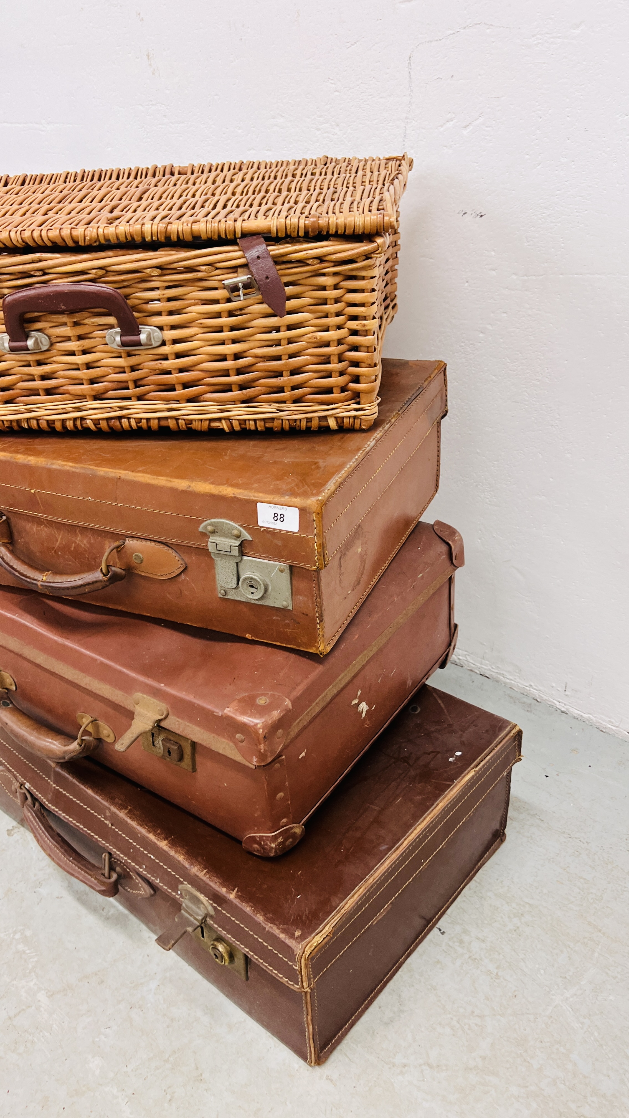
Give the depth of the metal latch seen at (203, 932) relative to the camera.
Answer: Around 683 mm.
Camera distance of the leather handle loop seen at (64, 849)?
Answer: Around 747 mm.
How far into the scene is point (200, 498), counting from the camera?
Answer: Around 630 mm.
